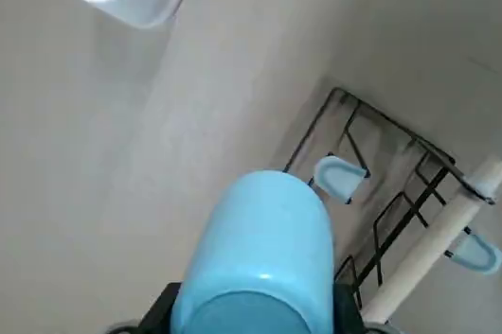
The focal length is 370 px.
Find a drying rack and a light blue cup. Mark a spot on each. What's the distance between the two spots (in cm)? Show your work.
Drying rack: at (435, 155), depth ≈ 34.3 cm
Light blue cup: at (252, 315), depth ≈ 11.5 cm
Offset across the image ≈ 16.7 cm
Depth offset = 34.3 − 11.5 = 22.8 cm
Total distance = √(offset across the image² + depth offset²) = √(16.7² + 22.8²) = 28.3 cm
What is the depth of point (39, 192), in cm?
36.7
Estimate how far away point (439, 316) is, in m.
0.400
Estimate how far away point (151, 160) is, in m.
0.354
